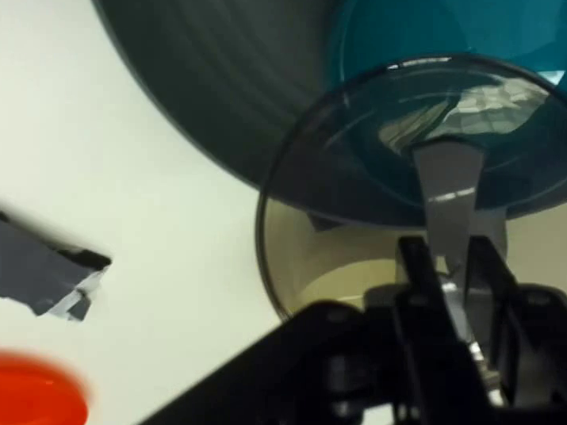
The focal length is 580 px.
Query: Range to the blue pan located at (482, 1) (centimeters)?
Result: 21.0 centimetres
Query: Depth to the dark tray located at (180, 24), please. Answer in centimeters.
Result: 19.7 centimetres
Query: Depth estimate for point (212, 412), please. Answer in centimeters.
Result: 9.5 centimetres
